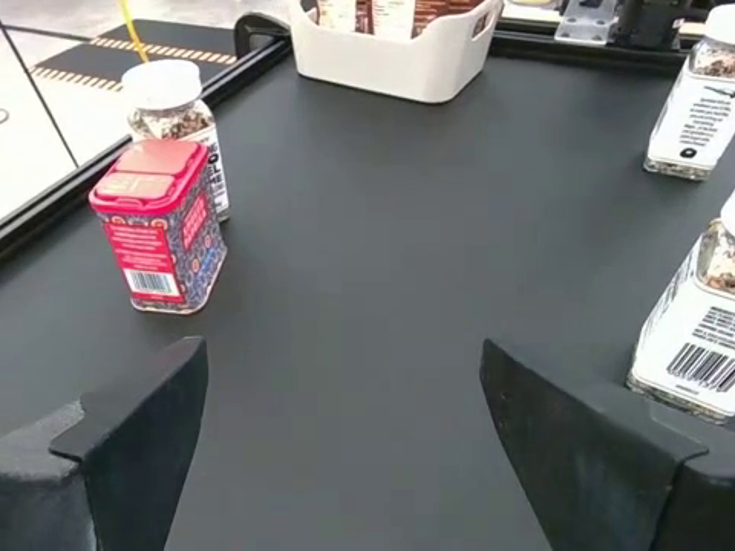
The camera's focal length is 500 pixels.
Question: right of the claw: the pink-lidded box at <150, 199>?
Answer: No

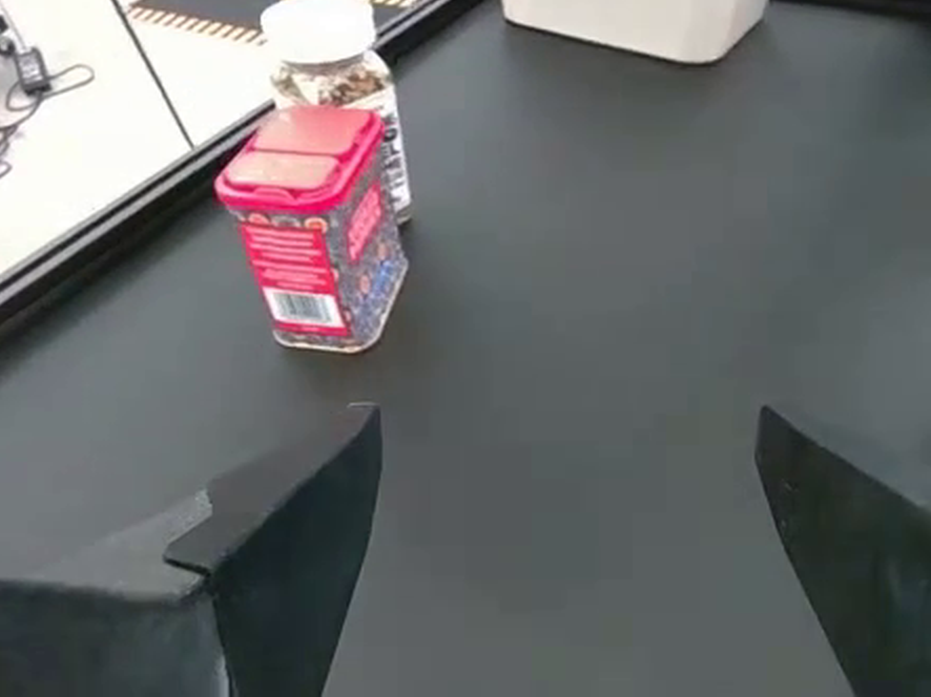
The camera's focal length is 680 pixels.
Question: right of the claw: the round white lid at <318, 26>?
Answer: No

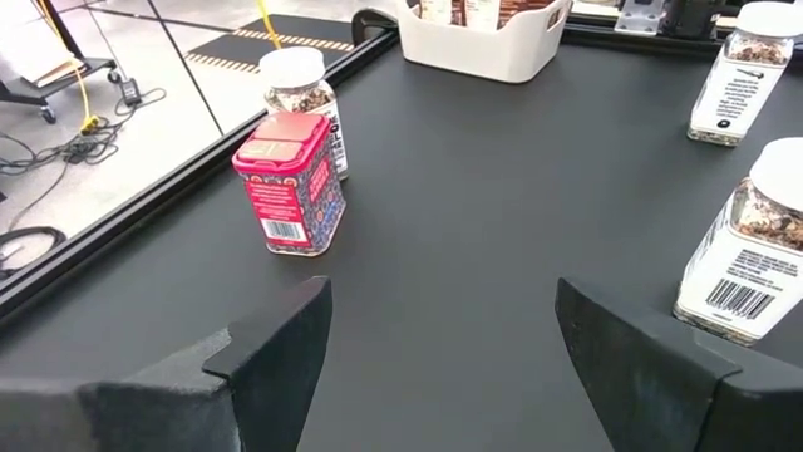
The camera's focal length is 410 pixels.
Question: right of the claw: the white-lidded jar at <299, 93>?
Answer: No

